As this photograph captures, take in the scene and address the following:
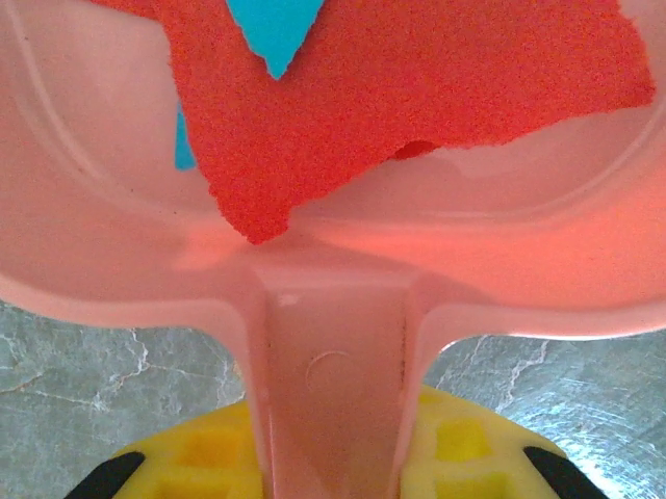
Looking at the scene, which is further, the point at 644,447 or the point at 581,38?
the point at 644,447

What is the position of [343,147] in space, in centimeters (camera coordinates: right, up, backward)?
(0.3, 1.8, -7.1)

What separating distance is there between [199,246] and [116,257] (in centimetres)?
1.4

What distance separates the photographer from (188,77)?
69 millimetres

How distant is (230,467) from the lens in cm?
6.6

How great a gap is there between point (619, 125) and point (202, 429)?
9.9cm

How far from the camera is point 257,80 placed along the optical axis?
6.9 centimetres

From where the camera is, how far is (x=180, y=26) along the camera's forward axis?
2.69 inches

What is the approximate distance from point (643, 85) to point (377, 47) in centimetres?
4.8

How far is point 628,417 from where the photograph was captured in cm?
13.2

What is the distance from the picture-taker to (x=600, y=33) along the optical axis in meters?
0.069

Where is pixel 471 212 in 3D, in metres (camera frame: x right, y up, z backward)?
(0.031, 0.008, -0.088)

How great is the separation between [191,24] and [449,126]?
47 millimetres

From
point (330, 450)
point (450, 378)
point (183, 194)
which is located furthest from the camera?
point (450, 378)

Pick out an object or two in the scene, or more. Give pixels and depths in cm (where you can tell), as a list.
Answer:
- pink plastic dustpan (104, 239): 7.4 cm
- red paper scrap (416, 94)
- teal paper scrap (183, 146)

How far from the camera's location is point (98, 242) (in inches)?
2.84

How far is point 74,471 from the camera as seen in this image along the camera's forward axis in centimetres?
15.0
